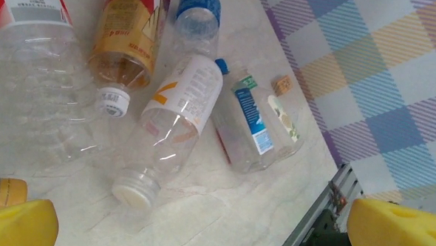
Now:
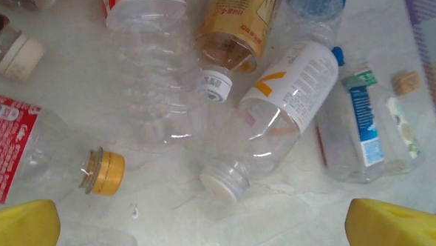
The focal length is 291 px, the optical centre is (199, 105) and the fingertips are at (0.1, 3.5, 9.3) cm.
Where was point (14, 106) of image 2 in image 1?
out of view
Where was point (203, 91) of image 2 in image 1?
[102, 107]
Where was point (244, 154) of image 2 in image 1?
[151, 161]
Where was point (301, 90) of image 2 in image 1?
[192, 95]
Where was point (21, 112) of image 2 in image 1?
out of view
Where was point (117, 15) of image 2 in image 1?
[1, 42]
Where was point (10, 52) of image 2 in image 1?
out of view
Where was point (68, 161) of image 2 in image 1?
out of view
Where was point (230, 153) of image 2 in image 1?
[138, 161]
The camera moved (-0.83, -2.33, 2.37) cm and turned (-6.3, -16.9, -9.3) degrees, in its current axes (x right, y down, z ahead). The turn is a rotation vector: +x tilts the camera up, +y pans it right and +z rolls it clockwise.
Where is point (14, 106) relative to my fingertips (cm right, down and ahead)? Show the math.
Same point in image 1: out of view, so can't triangulate
Depth by eye ≈ 16.7 cm
Right of the camera ≈ -10.8 cm
Down from the camera ≈ 0.0 cm
Offset = (right, down, depth) - fingertips = (-10.8, 0.0, 16.7) - (0.1, 3.5, 9.3) = (-10.9, -3.5, 7.4) cm
Between the fingers? no
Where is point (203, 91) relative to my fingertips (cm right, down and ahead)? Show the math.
Same point in image 1: (102, 107)
Lens distortion: small
With the camera's turn undone = (102, 107) rotated by (6.3, 16.9, 9.3) degrees = (194, 67)
Shift in y = 67 - 91 = -24 px
Pixels from centre = 67 - 105 = -38 px
Depth = (focal length * move down - pixels from centre * move ahead) / shift = (291 * (-2.33) - (-38) * 2.37) / (-24) = (-678.03 - (-90.06)) / (-24) = -587.97 / (-24) = 24.5 cm
Right of the camera = (x - centre x) * depth / focal length = (203 - 199) * 24.5 / 291 = 0.3 cm
Down from the camera = (y - centre y) * depth / focal length = (91 - 105) * 24.5 / 291 = -1.2 cm
Offset = (right, down, depth) - fingertips = (0.3, -1.2, 24.5) - (0.1, 3.5, 9.3) = (0.2, -4.7, 15.2) cm
Between the fingers? no
